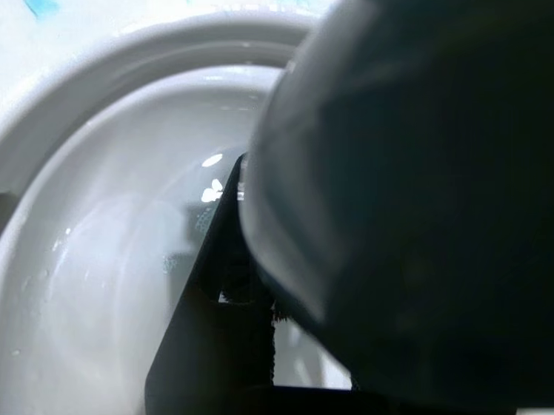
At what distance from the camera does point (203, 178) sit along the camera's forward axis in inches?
14.30

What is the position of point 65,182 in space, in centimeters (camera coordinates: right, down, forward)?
(-12.7, -1.5, 28.2)

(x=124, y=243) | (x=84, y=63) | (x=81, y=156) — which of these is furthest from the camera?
(x=124, y=243)

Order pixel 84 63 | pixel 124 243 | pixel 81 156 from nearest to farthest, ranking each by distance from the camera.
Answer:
1. pixel 84 63
2. pixel 81 156
3. pixel 124 243

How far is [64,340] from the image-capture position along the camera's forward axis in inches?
12.82

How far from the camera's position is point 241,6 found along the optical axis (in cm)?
21.7

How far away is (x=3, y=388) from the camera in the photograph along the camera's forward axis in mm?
288

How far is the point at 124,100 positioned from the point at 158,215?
112 millimetres

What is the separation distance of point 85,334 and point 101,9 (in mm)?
226

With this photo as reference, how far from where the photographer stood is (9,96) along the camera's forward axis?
0.207 metres

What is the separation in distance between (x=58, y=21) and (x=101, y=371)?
0.246 meters

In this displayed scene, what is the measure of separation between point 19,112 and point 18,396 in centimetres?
18.9

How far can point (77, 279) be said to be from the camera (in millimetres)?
325

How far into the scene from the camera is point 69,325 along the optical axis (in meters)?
0.327

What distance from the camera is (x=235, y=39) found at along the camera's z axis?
0.238 m

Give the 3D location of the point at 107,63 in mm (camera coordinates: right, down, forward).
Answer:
(-81, -68, 220)

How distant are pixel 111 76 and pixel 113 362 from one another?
21.7cm

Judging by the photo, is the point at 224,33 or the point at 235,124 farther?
the point at 235,124

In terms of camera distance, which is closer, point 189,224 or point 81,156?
point 81,156

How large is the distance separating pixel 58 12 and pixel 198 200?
0.609 ft

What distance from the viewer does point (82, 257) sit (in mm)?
323

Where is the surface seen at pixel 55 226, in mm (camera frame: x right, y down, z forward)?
(-139, 12, 295)

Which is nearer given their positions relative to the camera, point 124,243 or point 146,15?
point 146,15
